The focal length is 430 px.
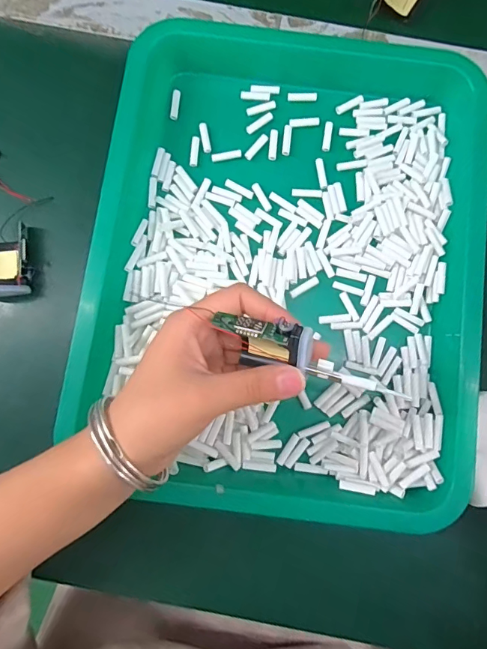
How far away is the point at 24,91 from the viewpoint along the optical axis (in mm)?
340

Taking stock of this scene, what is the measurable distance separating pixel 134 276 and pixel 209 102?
0.481 feet

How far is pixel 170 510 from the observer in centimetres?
31.1

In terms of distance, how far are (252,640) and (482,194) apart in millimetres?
369

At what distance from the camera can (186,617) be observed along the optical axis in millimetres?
353

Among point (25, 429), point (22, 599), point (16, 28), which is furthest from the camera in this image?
point (16, 28)

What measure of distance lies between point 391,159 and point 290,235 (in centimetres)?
9.8

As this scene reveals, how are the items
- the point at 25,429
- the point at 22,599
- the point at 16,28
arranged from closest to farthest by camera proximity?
the point at 22,599
the point at 25,429
the point at 16,28

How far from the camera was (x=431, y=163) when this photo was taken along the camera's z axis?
0.30 m

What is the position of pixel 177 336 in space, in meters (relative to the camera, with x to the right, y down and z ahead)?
(-0.033, 0.006, 0.223)

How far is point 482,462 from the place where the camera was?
27.8 centimetres

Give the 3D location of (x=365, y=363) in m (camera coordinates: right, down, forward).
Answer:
(0.085, 0.027, 0.295)

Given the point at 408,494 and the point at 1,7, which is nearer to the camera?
the point at 408,494

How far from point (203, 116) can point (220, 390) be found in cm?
22.4

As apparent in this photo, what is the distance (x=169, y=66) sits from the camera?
1.023 feet

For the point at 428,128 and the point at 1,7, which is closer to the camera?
the point at 428,128

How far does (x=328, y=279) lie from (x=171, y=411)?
0.515 ft

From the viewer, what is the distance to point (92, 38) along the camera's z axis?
1.113 feet

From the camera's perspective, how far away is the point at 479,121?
283 mm

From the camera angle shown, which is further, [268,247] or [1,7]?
[1,7]

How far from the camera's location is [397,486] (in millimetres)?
275

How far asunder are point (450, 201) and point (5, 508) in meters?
0.33

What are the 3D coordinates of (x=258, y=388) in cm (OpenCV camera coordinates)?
(0.8, 3.0, 20.6)
